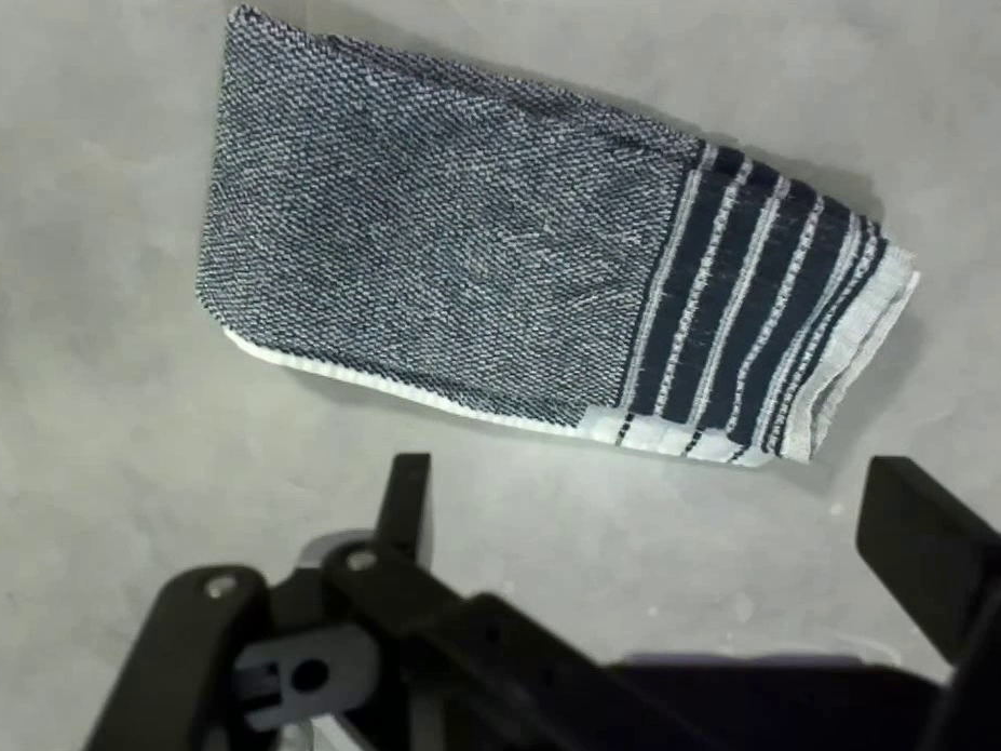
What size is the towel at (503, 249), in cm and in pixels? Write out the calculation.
Actual size ≈ 33.1 cm
Endpoints: (212, 174), (877, 346)
Size in the image = √((877 − 212)² + (346 − 174)²) = 687 px
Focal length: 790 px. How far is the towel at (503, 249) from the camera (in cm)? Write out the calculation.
Distance from the camera = focal length × actual size / size in the image = 790 × 33.1 / 687 = 38.1 cm
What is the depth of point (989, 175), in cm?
40.2
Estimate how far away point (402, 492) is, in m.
0.138
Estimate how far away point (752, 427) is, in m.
0.421
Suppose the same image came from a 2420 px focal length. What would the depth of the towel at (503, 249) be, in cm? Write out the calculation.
Distance from the camera = focal length × actual size / size in the image = 2420 × 33.1 / 687 = 116.6 cm
